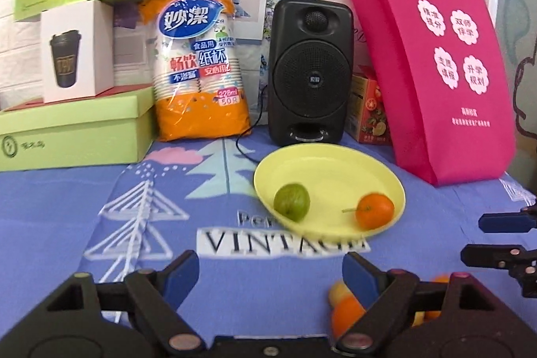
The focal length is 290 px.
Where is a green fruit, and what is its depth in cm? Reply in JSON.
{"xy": [292, 201], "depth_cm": 31.7}
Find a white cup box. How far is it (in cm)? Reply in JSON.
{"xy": [75, 53], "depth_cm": 34.9}
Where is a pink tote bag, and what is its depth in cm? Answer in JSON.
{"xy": [436, 82], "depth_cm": 39.3}
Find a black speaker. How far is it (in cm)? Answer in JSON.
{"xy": [308, 73], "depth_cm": 42.2}
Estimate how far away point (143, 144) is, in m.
0.423
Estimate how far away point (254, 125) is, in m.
0.511
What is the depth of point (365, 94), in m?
0.477
